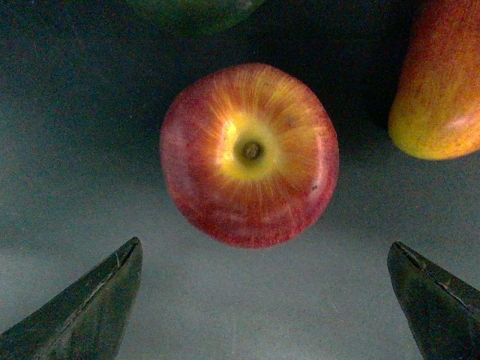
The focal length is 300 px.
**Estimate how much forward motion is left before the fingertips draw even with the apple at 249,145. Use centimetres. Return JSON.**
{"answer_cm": 2.8}

